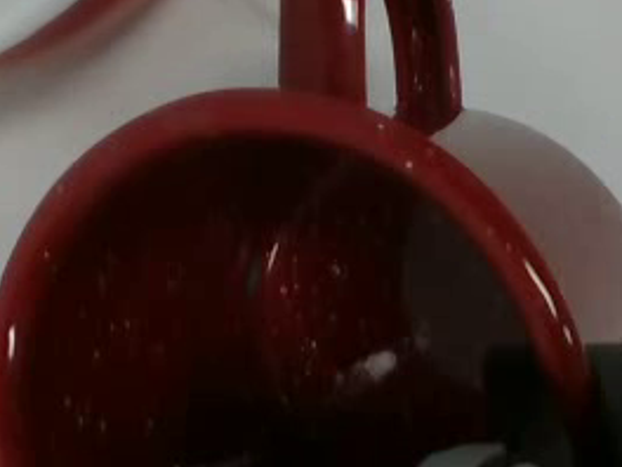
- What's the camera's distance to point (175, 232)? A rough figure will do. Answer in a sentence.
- In this image, the depth of point (175, 232) is roughly 0.24 m.
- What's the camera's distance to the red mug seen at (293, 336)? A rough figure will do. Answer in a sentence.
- In this image, the depth of the red mug seen at (293, 336) is roughly 0.27 m.
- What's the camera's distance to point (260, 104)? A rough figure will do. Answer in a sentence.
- In this image, the depth of point (260, 104) is roughly 0.19 m.
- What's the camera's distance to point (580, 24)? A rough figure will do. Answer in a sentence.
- In this image, the depth of point (580, 24) is roughly 0.33 m.
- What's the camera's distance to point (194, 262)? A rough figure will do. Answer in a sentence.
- In this image, the depth of point (194, 262) is roughly 0.25 m.
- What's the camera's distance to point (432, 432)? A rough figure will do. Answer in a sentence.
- In this image, the depth of point (432, 432) is roughly 0.26 m.
